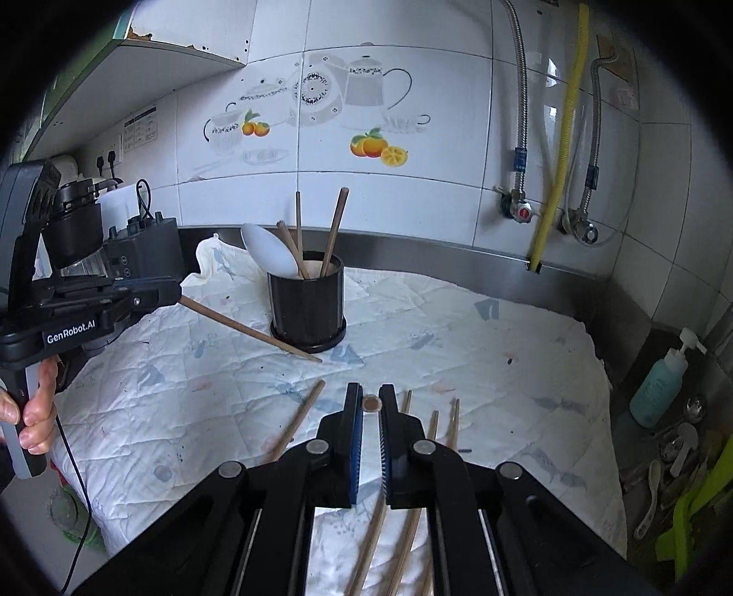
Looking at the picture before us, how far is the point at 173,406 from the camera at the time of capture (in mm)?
271

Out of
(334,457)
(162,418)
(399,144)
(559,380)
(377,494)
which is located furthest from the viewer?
(399,144)

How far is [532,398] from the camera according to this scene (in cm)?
31.7

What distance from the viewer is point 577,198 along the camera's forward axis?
0.367 metres

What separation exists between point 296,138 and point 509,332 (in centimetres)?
51.4

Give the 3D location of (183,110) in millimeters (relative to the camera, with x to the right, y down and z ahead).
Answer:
(-422, -471, 405)

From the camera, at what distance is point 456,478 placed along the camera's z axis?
2.44 inches

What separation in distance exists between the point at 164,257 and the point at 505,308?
673 millimetres

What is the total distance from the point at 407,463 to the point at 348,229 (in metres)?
0.485

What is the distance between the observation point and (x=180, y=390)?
295 mm

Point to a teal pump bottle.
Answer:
[658, 390]

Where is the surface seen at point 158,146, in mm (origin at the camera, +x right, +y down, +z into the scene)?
(-527, -428, 456)

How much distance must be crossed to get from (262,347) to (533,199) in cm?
51.5

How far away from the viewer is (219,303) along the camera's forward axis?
1.556 ft

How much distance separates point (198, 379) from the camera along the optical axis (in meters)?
0.315

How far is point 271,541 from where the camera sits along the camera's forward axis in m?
0.042

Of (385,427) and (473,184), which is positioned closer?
(385,427)

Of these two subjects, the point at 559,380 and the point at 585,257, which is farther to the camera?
the point at 585,257
